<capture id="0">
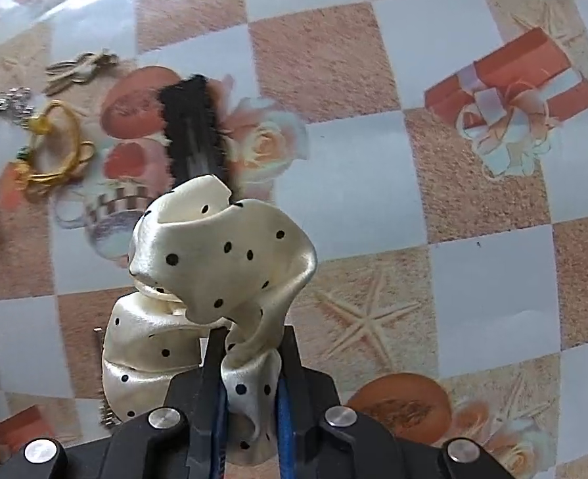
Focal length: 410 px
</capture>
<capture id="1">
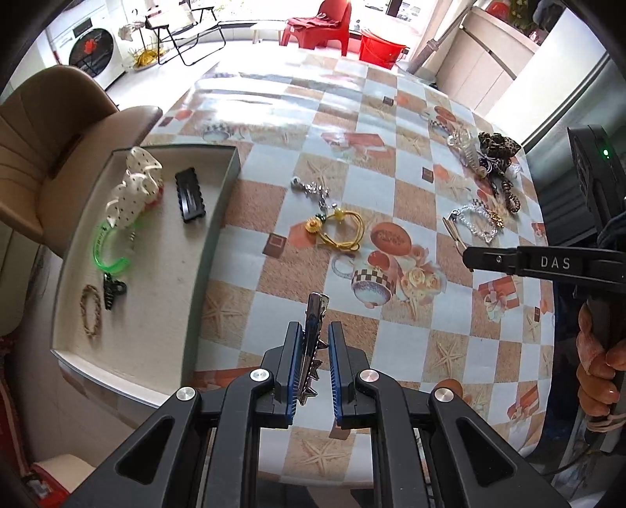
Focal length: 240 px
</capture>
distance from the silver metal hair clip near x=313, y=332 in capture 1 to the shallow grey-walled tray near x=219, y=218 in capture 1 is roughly 18 cm
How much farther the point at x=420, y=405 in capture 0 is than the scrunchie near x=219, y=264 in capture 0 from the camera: 8 cm.
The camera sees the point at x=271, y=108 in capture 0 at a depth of 19 cm.
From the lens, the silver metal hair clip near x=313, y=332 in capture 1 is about 12 cm away.
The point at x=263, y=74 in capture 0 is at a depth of 19 cm.
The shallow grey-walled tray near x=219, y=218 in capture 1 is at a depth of 24 cm.
